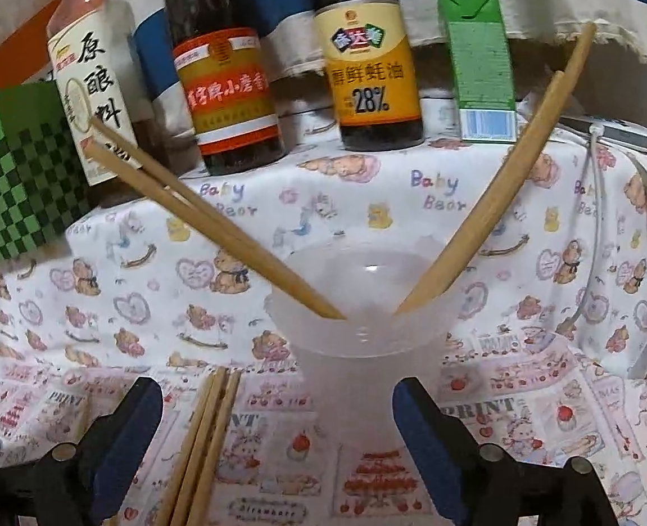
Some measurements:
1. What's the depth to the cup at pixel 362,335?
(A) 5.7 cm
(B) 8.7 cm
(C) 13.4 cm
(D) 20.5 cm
(C) 13.4 cm
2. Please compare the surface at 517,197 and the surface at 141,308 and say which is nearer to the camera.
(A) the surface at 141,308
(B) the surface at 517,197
(B) the surface at 517,197
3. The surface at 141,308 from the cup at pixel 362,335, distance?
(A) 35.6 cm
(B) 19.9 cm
(B) 19.9 cm
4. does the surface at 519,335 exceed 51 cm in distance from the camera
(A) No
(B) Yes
(A) No
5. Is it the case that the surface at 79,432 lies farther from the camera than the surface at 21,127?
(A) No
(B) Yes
(B) Yes
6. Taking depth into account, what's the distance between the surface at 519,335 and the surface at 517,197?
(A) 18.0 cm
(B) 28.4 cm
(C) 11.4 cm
(C) 11.4 cm
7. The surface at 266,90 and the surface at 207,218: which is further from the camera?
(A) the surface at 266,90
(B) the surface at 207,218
(A) the surface at 266,90
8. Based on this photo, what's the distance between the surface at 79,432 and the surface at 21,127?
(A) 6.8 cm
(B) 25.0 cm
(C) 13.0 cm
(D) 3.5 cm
(B) 25.0 cm
